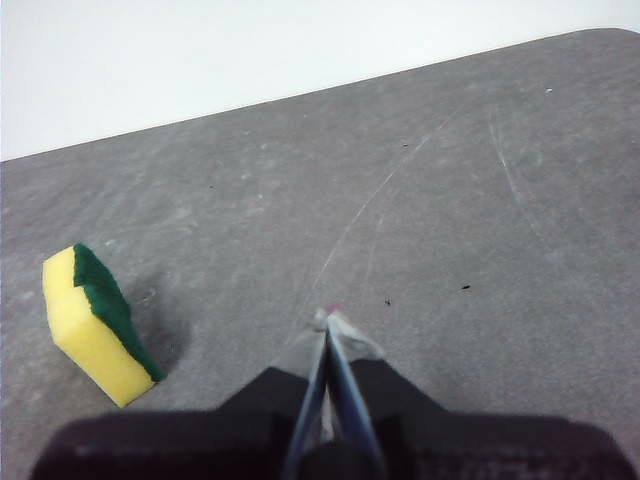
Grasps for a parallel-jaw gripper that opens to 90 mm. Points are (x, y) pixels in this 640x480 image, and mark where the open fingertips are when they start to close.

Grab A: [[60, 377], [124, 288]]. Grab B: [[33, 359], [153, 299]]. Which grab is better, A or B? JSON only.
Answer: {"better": "B", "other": "slips"}

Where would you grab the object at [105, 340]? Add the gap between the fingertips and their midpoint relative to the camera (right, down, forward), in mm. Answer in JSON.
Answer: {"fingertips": [[49, 339], [132, 297]], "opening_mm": 55, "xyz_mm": [-157, 53, 302]}

